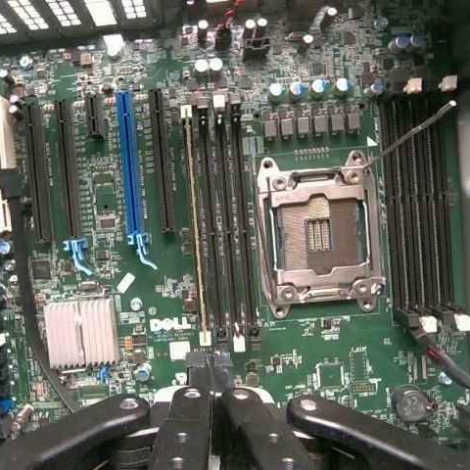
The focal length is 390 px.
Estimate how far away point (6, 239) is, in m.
0.255
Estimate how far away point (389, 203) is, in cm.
24.1
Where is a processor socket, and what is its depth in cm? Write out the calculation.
Position in the image: (318, 250)
Edges: (313, 170), (323, 300)
Size in the image = √((323 − 313)² + (300 − 170)²) = 130 px
Physical size ≈ 8.3 cm
Distance = focal length × physical size / size in the image = 390 × 8.3 / 130 = 24.9 cm
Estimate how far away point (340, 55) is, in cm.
24.3
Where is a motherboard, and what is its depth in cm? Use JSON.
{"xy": [210, 212], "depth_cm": 24.8}
